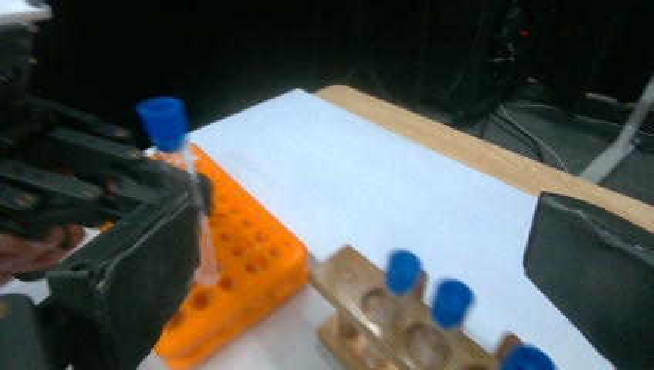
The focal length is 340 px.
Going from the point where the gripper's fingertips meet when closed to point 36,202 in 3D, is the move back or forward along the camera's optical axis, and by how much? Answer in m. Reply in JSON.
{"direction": "forward", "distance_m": 0.028}

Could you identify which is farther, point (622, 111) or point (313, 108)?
point (622, 111)

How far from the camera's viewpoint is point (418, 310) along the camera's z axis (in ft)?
0.596

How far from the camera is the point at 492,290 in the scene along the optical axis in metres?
0.282

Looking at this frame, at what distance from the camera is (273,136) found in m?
0.504

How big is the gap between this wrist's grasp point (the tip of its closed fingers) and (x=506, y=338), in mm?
134

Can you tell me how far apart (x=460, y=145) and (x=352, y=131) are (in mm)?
158

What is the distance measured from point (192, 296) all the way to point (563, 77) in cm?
184.7

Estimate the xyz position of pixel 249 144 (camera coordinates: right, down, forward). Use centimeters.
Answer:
(-11.3, -5.9, 49.1)

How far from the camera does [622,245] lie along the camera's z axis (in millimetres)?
61

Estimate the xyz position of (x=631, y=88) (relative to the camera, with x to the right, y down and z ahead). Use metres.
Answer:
(1.559, -0.491, 1.702)

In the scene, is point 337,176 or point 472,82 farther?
point 472,82

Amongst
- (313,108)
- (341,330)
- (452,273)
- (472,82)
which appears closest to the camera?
(341,330)

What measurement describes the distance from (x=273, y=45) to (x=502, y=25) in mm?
1171

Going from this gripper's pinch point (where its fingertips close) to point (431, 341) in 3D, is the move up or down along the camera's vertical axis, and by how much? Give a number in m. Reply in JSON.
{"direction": "down", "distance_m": 0.070}

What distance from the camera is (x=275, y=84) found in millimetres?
1343

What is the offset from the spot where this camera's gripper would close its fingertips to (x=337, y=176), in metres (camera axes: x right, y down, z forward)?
(0.004, -0.017, 0.304)

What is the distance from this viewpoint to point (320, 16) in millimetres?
1395

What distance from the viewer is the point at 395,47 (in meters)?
1.500

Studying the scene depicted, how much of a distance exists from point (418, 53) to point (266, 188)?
1288mm

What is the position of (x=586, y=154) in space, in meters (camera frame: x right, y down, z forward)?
(1.141, -0.130, 1.456)

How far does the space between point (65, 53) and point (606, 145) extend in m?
2.005

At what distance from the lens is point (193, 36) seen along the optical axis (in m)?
0.997

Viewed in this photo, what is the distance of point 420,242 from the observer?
327 mm

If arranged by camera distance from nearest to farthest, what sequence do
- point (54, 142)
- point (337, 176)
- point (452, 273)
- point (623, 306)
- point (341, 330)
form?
point (623, 306) < point (54, 142) < point (341, 330) < point (452, 273) < point (337, 176)

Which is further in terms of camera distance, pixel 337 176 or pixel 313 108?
pixel 313 108

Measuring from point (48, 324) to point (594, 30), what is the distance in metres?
1.786
